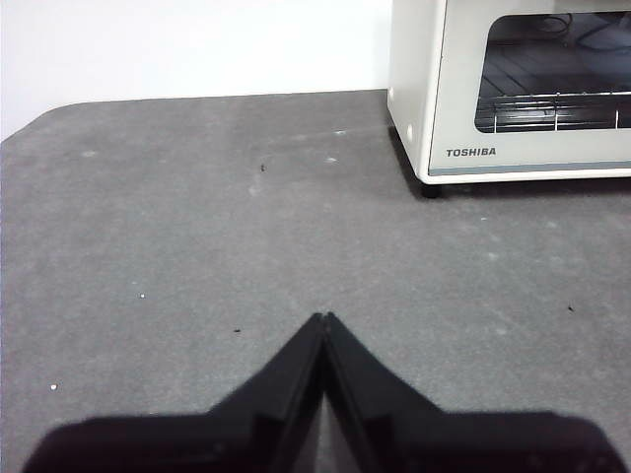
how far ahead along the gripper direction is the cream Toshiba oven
about 27.1 cm
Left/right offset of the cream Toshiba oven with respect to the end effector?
right 11.8 cm
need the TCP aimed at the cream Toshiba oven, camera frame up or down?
up
